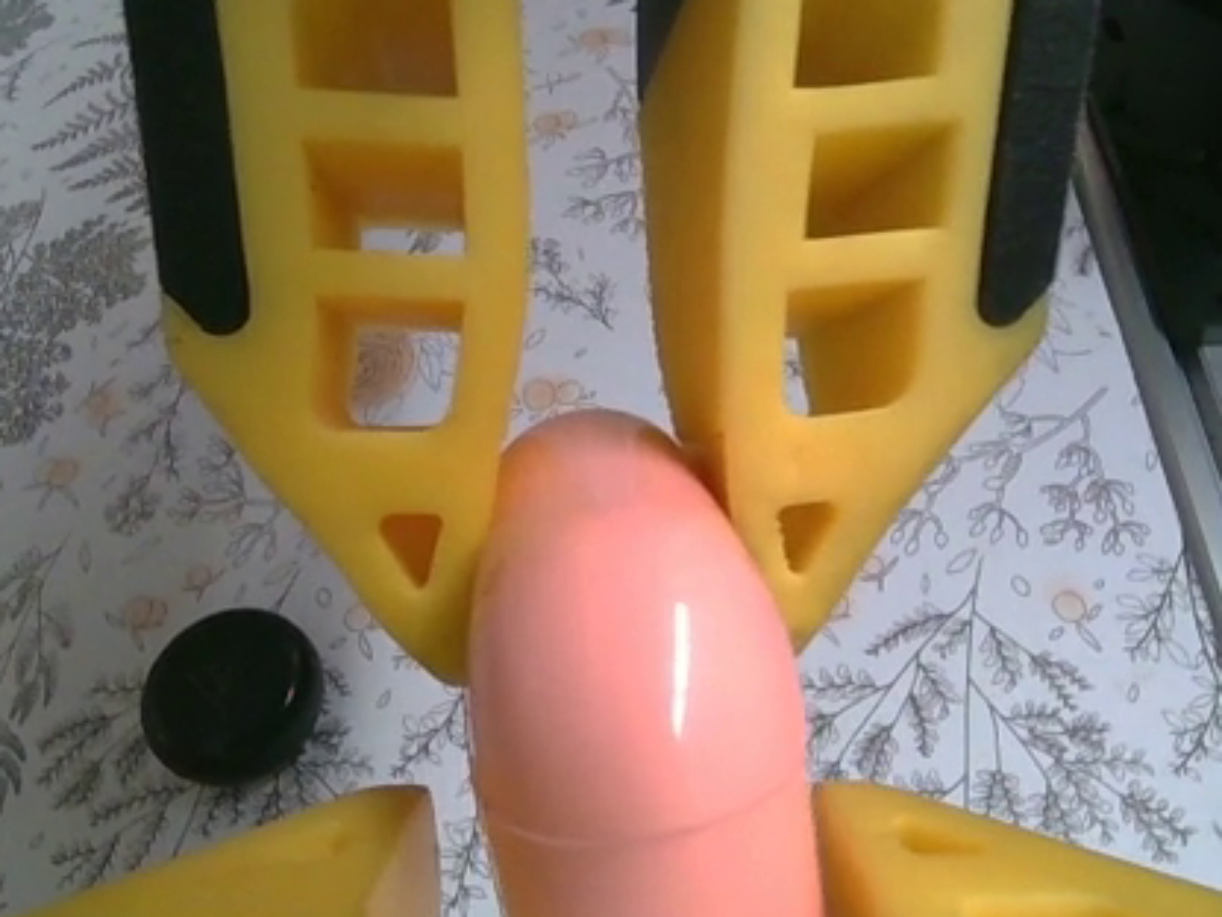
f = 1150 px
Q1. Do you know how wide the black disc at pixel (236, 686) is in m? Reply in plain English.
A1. A gripper closing on the black disc at pixel (236, 686) needs an opening of about 0.049 m.

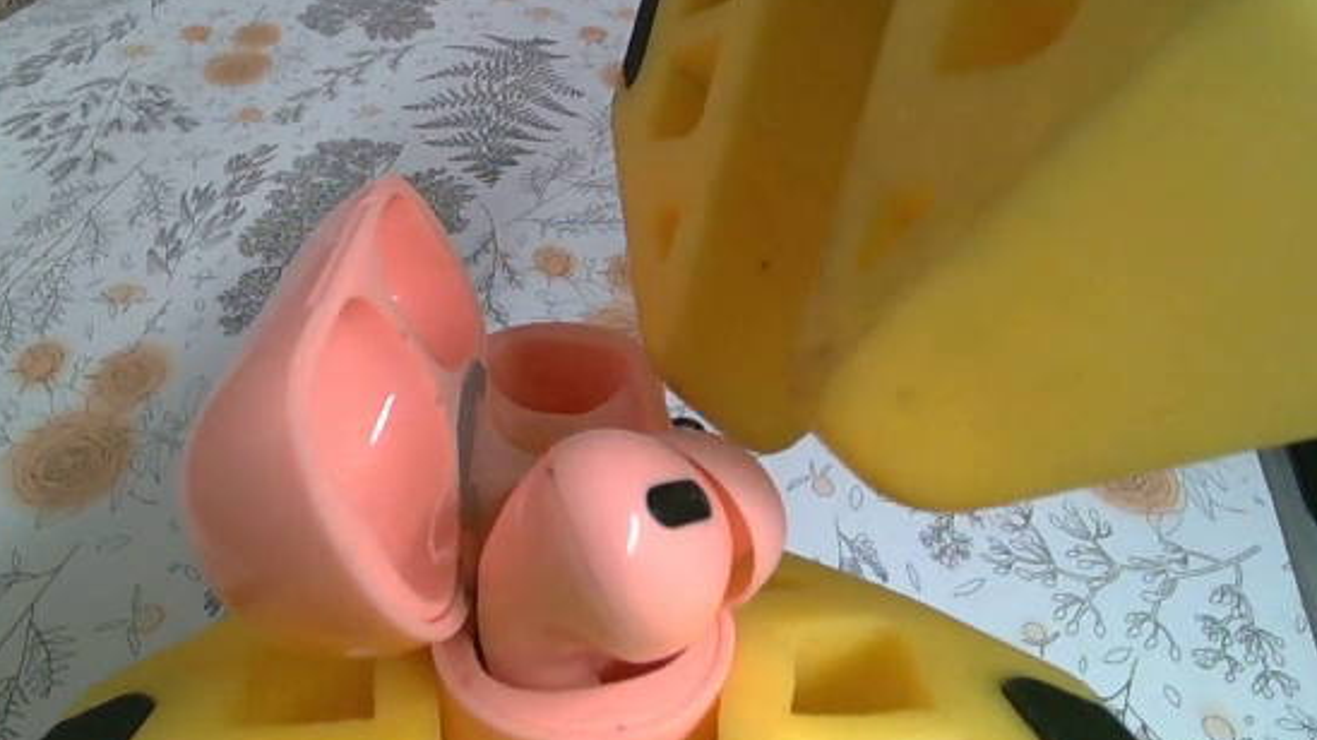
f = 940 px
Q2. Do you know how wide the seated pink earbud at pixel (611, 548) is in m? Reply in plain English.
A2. A gripper closing on the seated pink earbud at pixel (611, 548) needs an opening of about 0.016 m.

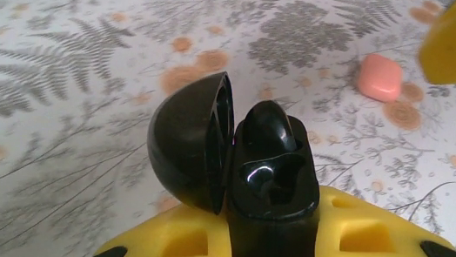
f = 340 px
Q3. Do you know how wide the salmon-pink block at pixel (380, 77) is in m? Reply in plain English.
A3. A gripper closing on the salmon-pink block at pixel (380, 77) needs an opening of about 0.044 m.

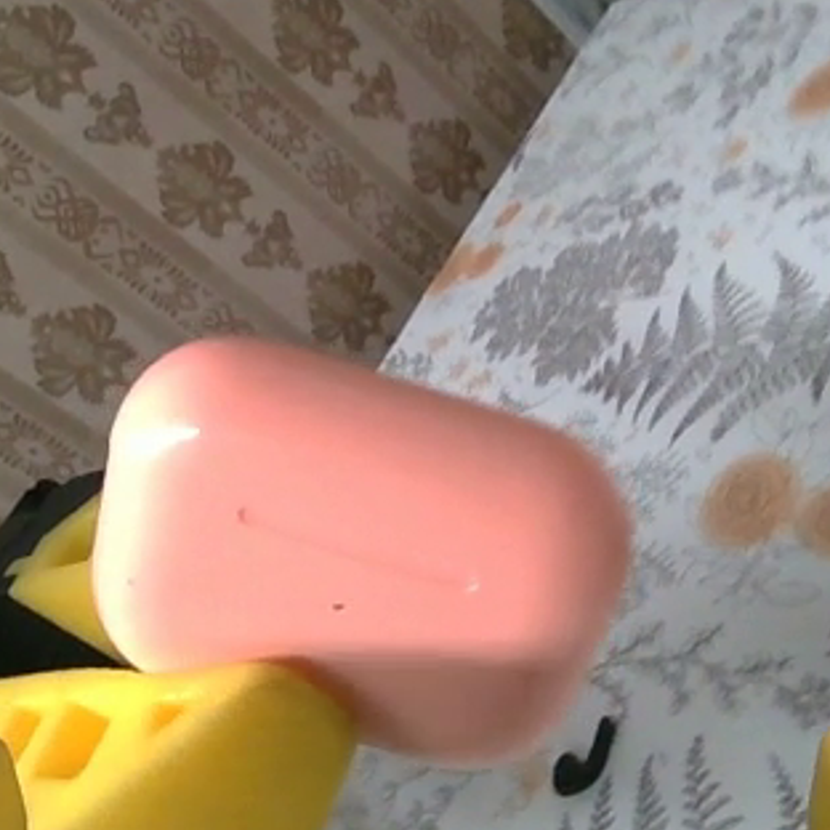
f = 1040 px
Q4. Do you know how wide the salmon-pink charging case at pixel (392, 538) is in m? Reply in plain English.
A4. A gripper closing on the salmon-pink charging case at pixel (392, 538) needs an opening of about 0.033 m.

